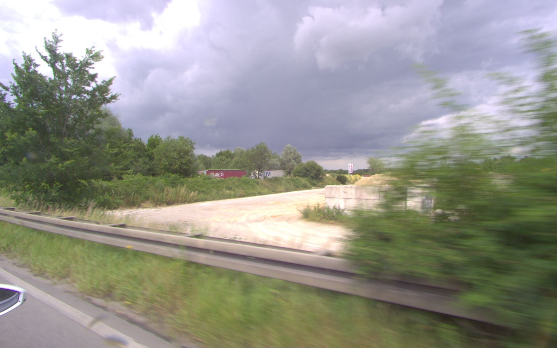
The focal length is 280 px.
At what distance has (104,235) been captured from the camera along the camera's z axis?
15.9 feet

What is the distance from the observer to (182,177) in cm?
4396

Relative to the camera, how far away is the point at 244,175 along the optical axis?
62.2 metres

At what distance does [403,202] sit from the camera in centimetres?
272

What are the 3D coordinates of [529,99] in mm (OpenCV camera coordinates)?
(2036, -624, 2316)

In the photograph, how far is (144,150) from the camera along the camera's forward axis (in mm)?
48645

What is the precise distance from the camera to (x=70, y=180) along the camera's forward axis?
14554mm

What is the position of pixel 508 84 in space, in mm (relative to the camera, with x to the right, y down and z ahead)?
(1938, -773, 2407)

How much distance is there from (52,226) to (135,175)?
3677 centimetres

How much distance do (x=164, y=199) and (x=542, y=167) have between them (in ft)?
127

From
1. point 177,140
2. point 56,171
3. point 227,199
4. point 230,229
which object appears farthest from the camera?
point 177,140

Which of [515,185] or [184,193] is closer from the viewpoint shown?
[515,185]

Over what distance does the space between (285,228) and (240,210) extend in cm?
1164

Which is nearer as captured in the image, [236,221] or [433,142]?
[433,142]

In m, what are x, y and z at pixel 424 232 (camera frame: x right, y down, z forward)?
(8.28, 2.91, 16.23)

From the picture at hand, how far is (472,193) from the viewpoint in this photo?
2354 millimetres

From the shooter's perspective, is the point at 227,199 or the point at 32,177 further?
the point at 227,199

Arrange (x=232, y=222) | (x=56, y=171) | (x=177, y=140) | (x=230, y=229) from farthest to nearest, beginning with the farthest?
(x=177, y=140) → (x=232, y=222) → (x=230, y=229) → (x=56, y=171)

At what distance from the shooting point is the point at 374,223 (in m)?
18.1

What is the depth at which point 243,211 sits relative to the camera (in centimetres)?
2791

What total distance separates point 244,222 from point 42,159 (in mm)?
11911

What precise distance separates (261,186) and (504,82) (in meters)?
55.0

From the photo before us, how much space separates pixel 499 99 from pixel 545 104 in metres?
0.37
